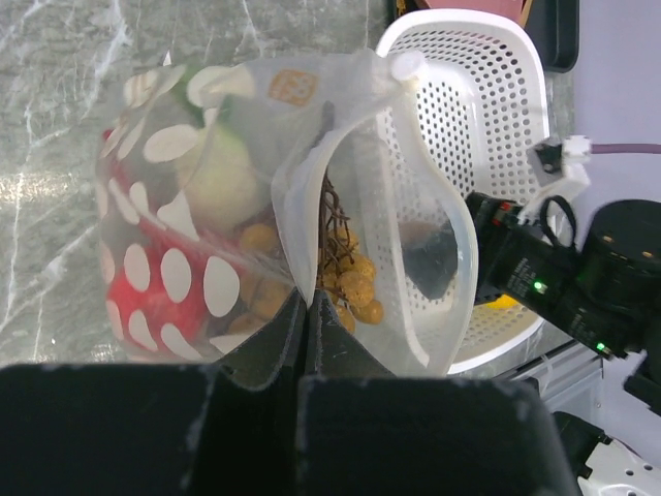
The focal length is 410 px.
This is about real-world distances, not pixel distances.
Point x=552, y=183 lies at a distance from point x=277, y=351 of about 325 millimetres.
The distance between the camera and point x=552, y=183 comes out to 334 millimetres.
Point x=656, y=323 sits 270 millimetres from the camera.
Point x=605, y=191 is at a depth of 662 millimetres.
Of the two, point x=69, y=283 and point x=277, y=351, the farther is point x=69, y=283.
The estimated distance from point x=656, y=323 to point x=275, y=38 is 391 millimetres.
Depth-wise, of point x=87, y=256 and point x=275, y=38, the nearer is point x=87, y=256.
